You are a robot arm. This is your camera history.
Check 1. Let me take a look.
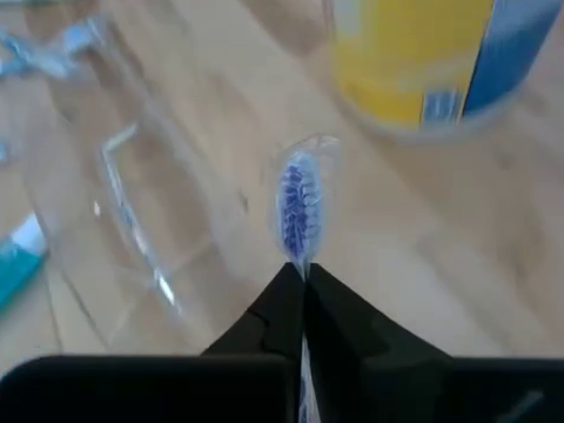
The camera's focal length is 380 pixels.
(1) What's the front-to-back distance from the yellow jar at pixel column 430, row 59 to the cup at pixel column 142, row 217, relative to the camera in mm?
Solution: about 81 mm
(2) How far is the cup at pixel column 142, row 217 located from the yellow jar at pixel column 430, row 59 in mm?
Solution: about 185 mm
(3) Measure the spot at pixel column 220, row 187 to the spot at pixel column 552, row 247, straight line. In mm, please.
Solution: about 177 mm
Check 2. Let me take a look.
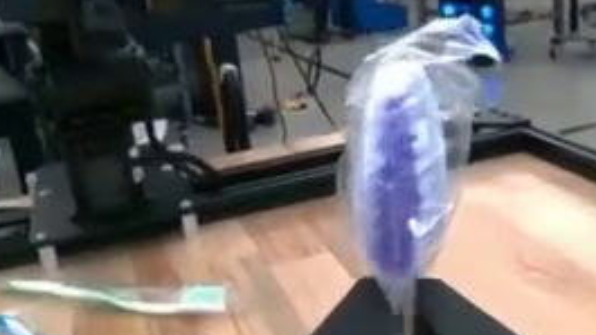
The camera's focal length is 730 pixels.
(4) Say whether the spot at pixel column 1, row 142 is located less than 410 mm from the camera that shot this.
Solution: no
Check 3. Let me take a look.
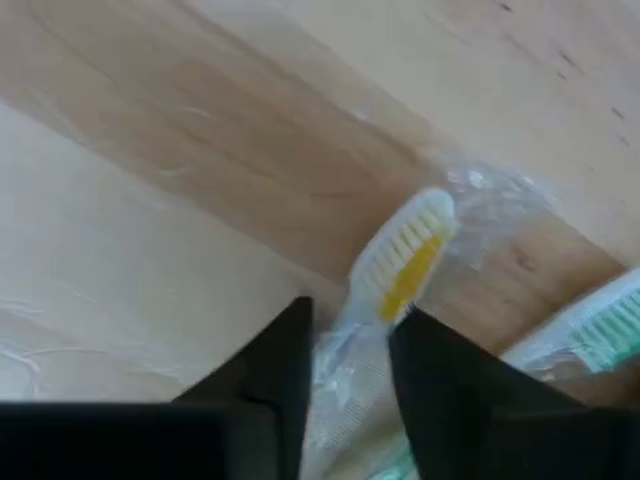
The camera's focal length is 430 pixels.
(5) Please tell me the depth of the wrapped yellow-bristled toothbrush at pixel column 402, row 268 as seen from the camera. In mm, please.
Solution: about 95 mm
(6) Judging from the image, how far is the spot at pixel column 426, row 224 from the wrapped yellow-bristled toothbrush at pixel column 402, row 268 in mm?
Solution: about 11 mm
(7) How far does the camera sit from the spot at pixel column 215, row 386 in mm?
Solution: about 62 mm
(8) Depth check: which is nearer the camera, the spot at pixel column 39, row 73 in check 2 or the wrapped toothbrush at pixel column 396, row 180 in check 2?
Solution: the wrapped toothbrush at pixel column 396, row 180 in check 2
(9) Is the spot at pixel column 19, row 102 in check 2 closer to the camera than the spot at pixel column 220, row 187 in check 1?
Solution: no
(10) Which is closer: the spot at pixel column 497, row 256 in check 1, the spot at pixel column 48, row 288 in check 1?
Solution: the spot at pixel column 497, row 256 in check 1
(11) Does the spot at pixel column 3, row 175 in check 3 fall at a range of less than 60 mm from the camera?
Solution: no
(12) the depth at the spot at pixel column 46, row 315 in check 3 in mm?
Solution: about 92 mm
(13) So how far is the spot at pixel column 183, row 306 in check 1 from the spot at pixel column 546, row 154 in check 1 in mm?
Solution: about 208 mm
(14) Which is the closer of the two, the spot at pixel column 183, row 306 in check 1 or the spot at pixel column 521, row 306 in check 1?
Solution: the spot at pixel column 521, row 306 in check 1
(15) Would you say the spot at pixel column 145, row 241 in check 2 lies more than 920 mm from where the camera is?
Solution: no
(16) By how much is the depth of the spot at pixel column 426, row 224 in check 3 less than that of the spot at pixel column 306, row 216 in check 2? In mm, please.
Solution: 481 mm
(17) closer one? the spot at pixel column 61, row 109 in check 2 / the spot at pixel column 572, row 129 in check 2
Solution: the spot at pixel column 61, row 109 in check 2
